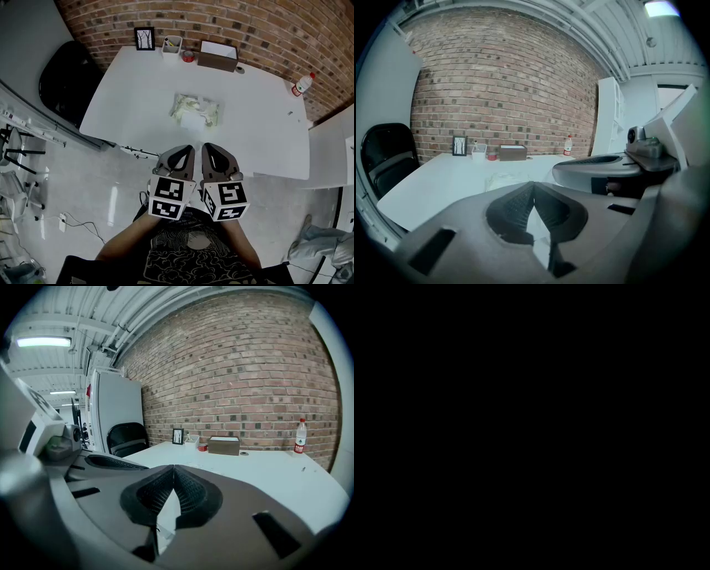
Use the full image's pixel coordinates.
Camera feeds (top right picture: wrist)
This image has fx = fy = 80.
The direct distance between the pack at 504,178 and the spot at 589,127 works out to 127.5 cm.
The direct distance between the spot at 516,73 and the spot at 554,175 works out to 79.3 cm.
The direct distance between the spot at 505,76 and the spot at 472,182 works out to 74.4 cm.
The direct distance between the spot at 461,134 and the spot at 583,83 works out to 146.0 cm.
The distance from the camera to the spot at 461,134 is 51.3 cm.
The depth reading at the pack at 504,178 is 27.0 cm.
